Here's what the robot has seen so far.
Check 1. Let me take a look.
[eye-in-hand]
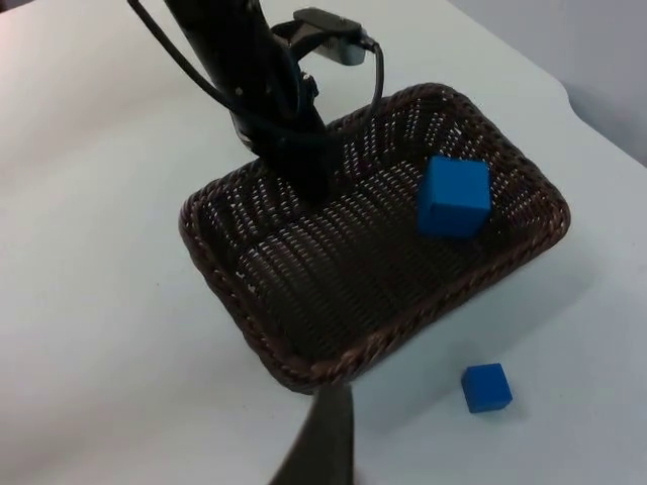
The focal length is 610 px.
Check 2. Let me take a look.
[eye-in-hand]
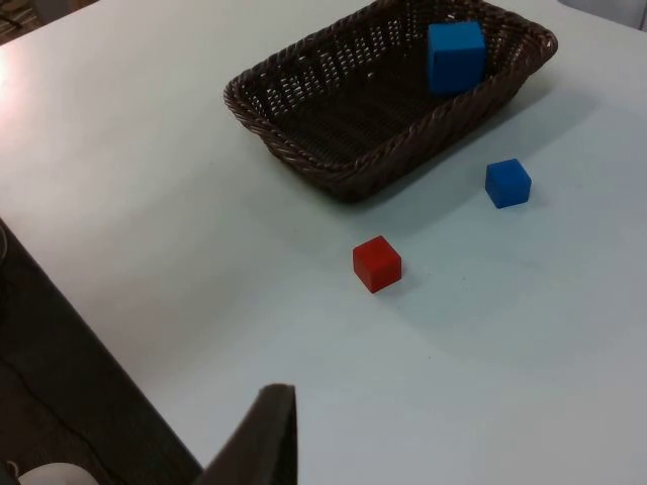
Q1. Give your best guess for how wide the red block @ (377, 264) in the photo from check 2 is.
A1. 3.9 centimeters

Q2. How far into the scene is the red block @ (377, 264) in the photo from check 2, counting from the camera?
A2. 48.4 centimeters

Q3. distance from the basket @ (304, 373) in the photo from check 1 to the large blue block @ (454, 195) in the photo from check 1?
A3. 20.6 centimeters

